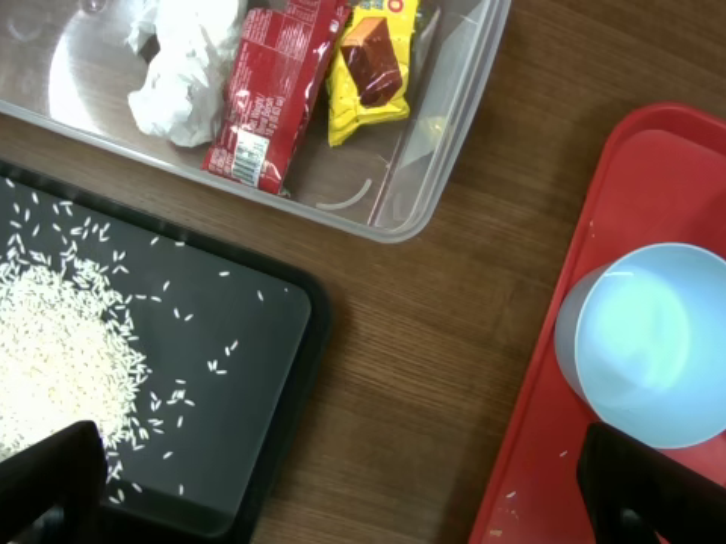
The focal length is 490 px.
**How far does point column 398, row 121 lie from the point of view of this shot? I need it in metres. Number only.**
0.312

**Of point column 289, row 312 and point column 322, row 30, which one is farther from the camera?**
point column 289, row 312

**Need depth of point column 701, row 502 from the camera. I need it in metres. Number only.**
0.066

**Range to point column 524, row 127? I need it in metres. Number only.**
0.327

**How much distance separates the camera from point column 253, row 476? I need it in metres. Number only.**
0.297

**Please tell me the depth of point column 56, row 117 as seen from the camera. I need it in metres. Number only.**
0.285

